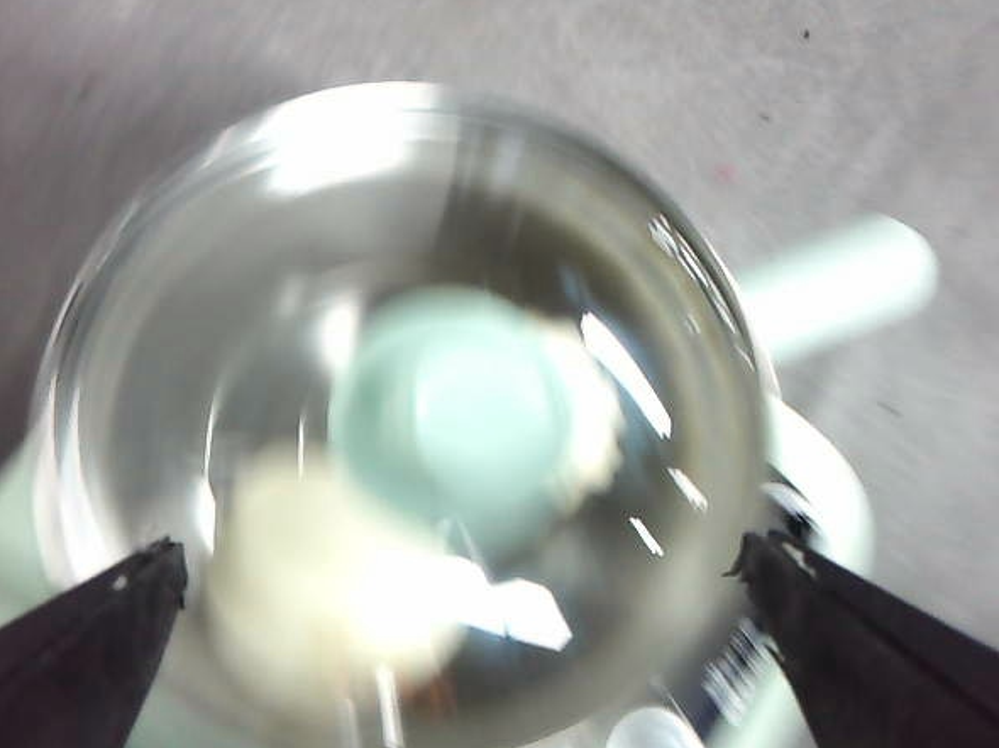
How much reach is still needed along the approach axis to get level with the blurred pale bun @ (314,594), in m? Roughly 0.052 m ahead of the tips.
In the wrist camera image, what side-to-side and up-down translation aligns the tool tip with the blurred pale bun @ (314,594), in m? The offset is 0.039 m left and 0.045 m down.
